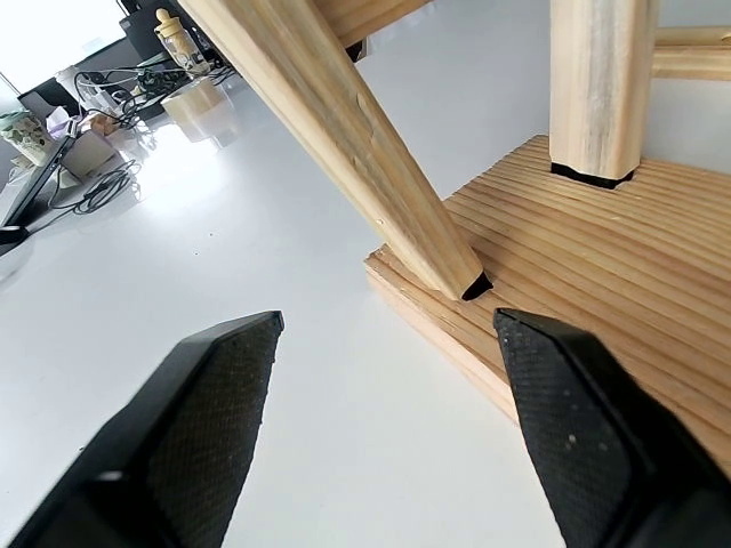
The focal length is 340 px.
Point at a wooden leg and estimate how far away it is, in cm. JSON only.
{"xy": [280, 42], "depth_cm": 8.4}
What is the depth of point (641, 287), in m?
0.127
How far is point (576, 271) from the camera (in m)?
0.141
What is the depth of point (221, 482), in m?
0.068
